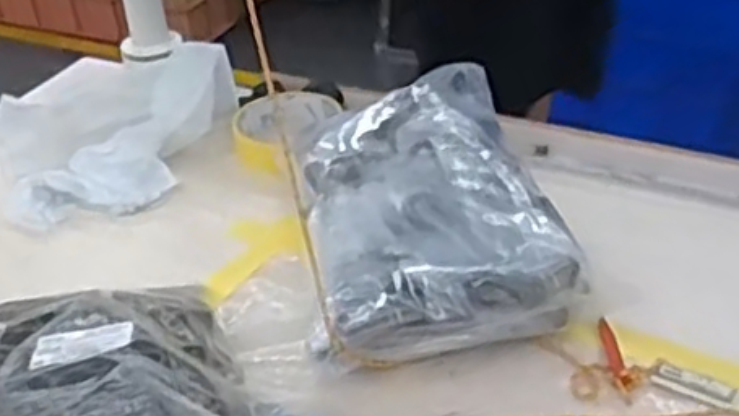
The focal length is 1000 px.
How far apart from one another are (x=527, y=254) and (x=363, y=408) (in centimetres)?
12.7

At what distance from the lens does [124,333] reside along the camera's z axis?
1.688 ft

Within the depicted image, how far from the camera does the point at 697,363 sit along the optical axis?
0.572 metres

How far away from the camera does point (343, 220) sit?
590mm

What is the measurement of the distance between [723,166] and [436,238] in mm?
264

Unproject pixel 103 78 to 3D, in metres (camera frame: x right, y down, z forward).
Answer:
(-0.216, -0.104, 0.808)

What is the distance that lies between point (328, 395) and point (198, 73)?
32.5cm

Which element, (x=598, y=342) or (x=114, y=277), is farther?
(x=114, y=277)

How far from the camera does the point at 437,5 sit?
6.273ft

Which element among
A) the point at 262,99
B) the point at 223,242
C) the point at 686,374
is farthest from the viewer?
the point at 262,99

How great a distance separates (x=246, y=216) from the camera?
0.738 meters

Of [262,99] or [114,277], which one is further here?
[262,99]

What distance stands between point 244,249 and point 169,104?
0.145 m

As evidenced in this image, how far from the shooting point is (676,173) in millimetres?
724

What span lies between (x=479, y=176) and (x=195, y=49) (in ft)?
0.993

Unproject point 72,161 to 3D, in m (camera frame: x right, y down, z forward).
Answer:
(-0.226, -0.035, 0.757)

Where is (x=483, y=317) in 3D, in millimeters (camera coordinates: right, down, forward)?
(64, 61, 557)

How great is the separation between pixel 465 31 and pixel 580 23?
23.7 centimetres

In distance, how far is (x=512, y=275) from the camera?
1.810ft

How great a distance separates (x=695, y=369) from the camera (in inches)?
22.25

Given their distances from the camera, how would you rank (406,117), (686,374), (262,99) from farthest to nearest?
(262,99), (406,117), (686,374)

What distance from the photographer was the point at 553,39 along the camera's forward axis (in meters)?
1.752
